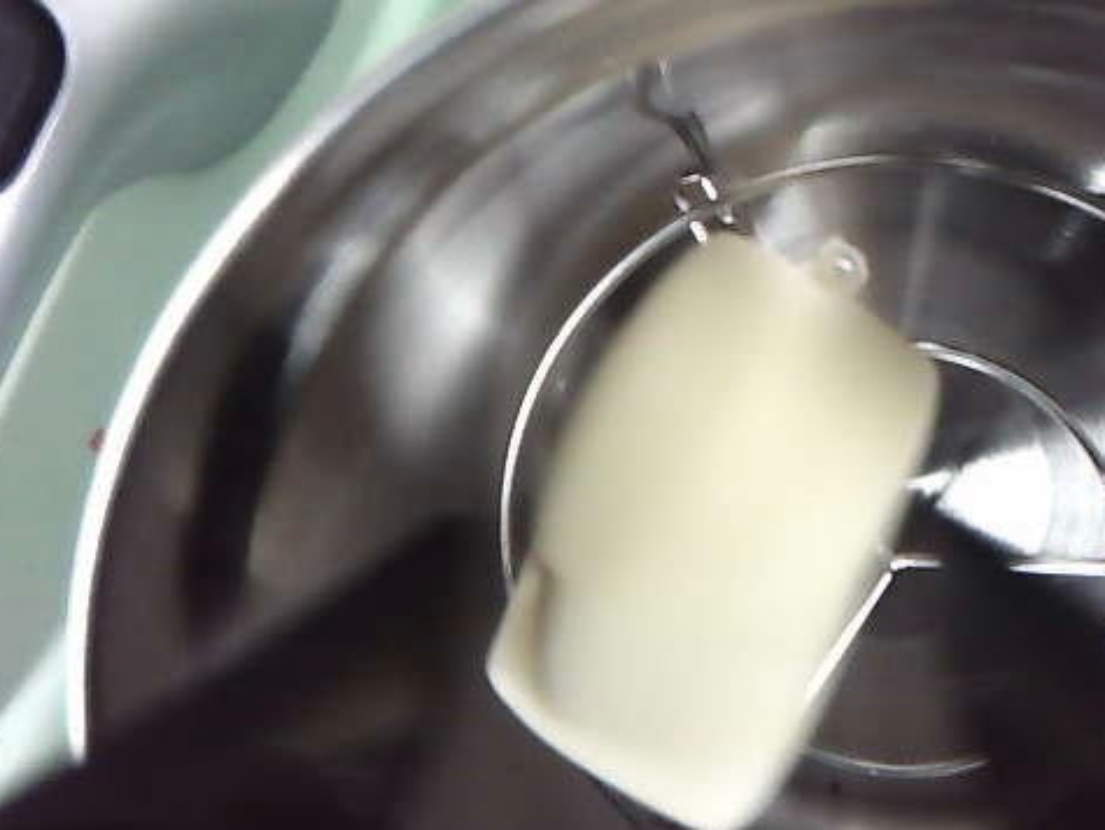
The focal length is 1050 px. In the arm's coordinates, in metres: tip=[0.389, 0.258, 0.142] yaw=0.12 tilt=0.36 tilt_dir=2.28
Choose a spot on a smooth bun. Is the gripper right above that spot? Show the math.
Smooth bun: pixel (709, 535)
Going straight down, the gripper lands at: (700, 547)
Offset right in the image ≈ 0.005 m
Offset up in the image ≈ 0.007 m
Image right, in the arm's axes = (cos(yaw), sin(yaw)) = (cos(0.12), sin(0.12)) = (0.993, 0.120)
Image up, in the arm's axes = (-sin(yaw), cos(yaw)) = (-0.120, 0.993)
Move = offset right * image right + offset up * image up = 0.005 * (0.993, 0.120) + 0.007 * (-0.120, 0.993) = (0.004, 0.008) m
Target = tip + move = (0.389, 0.258) + (0.004, 0.008) = (0.393, 0.266) m
Length of the move = sqrt(0.004^2 + 0.008^2) = 0.009 m
Lined up (within 0.02 m)? 0.009 < 0.02, so yes
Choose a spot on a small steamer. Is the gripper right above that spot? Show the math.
Small steamer: pixel (945, 164)
Going straight down, the gripper lands at: (700, 547)
Offset right in the image ≈ 0.027 m
Offset up in the image ≈ 0.045 m
Image right, in the arm's axes = (cos(yaw), sin(yaw)) = (cos(0.12), sin(0.12)) = (0.993, 0.120)
Image up, in the arm's axes = (-sin(yaw), cos(yaw)) = (-0.120, 0.993)
Move = offset right * image right + offset up * image up = 0.027 * (0.993, 0.120) + 0.045 * (-0.120, 0.993) = (0.021, 0.048) m
Target = tip + move = (0.389, 0.258) + (0.021, 0.048) = (0.410, 0.306) m
Length of the move = sqrt(0.021^2 + 0.048^2) = 0.052 m
Lined up (within 0.02 m)? 0.052 >= 0.02, so no
